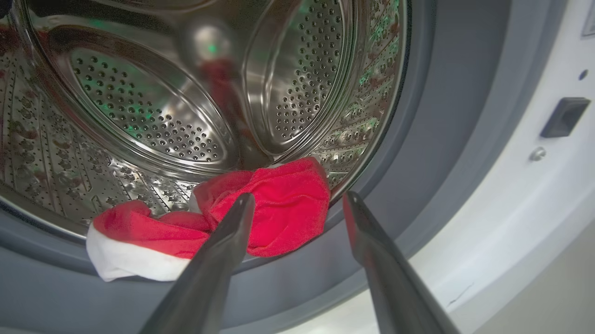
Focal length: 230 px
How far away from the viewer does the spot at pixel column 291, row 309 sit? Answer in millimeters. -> 156 mm
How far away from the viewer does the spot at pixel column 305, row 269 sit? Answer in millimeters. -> 164 mm
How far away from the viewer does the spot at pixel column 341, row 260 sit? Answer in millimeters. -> 153 mm
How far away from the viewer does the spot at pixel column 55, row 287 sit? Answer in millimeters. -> 154 mm
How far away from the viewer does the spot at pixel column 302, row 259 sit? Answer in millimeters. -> 167 mm
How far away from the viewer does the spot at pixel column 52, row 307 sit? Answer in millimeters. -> 146 mm
